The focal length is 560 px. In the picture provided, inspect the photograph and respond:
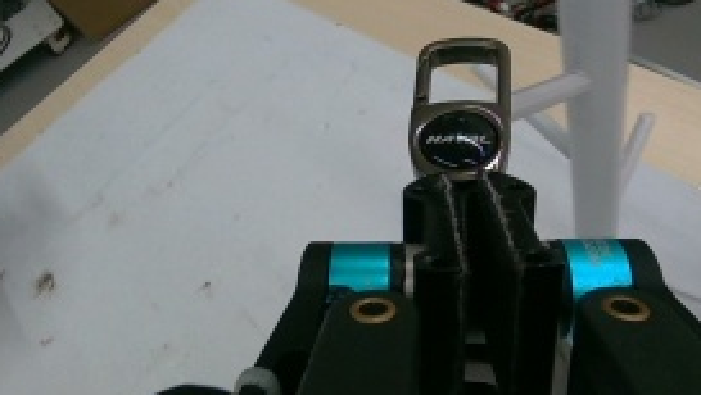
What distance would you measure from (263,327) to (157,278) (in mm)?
107

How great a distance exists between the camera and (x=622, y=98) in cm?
18.3

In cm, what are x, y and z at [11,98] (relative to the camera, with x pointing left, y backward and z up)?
(103.1, -180.9, 30.3)

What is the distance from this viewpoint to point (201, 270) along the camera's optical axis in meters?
0.429

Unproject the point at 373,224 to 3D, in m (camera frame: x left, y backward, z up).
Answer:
(-0.017, -0.398, -0.019)

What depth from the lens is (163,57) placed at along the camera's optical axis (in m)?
0.596

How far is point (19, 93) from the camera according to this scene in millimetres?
1812

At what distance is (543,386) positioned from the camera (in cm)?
7.9

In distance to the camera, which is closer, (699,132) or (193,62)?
(699,132)

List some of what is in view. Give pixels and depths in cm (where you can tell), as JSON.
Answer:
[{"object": "white peg stand", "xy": [591, 60], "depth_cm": 17.1}, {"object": "metal key fob", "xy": [458, 124]}]

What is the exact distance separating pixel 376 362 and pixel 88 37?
195.1cm

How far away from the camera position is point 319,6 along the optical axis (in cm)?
57.2

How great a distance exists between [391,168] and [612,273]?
342 mm

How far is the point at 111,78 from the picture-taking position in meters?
0.607

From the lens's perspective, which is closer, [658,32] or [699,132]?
[699,132]

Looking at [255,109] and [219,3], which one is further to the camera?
[219,3]

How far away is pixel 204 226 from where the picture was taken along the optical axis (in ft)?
1.480

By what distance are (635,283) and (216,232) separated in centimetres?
39.5
